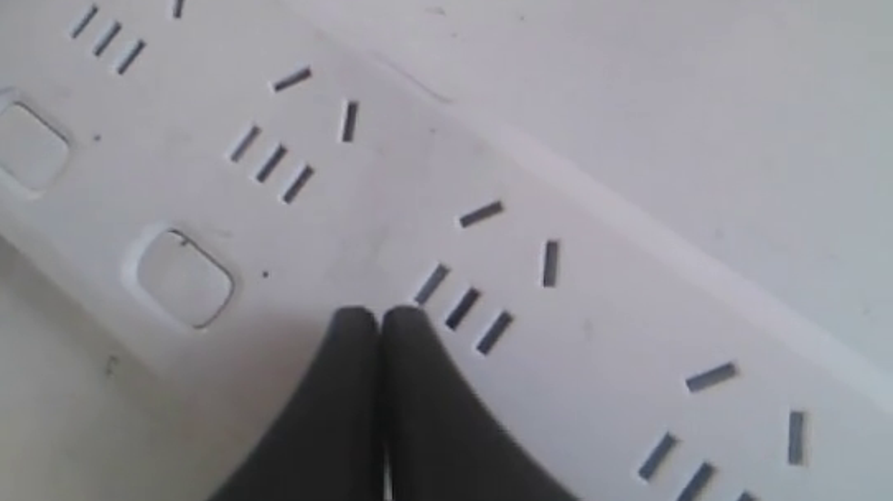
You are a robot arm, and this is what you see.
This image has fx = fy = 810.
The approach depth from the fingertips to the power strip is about 40 mm.
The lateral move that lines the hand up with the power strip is 25 mm left.
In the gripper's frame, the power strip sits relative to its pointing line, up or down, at 24 mm up.
